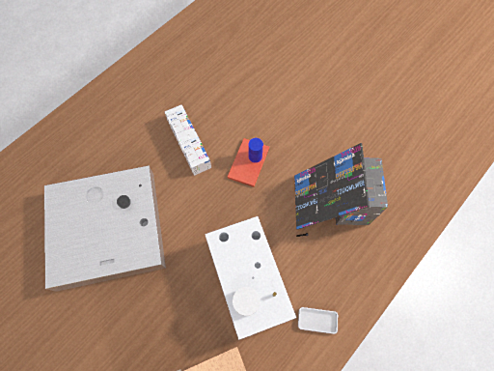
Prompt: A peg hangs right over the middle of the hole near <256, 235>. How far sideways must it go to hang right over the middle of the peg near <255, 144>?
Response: Approximately 18 cm

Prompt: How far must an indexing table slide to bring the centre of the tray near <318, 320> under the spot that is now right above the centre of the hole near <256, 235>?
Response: Approximately 17 cm

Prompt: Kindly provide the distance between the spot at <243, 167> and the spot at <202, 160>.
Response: Approximately 9 cm

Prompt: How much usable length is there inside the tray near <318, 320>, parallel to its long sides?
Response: Approximately 6 cm

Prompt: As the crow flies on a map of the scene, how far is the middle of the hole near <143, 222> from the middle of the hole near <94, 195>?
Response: Approximately 11 cm

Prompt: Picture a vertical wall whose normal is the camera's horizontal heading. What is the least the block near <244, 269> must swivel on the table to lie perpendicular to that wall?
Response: Approximately 19°

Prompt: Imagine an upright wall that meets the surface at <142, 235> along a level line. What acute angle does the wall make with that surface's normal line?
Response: Approximately 0°

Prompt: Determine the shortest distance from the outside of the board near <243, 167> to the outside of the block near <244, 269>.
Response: Approximately 8 cm

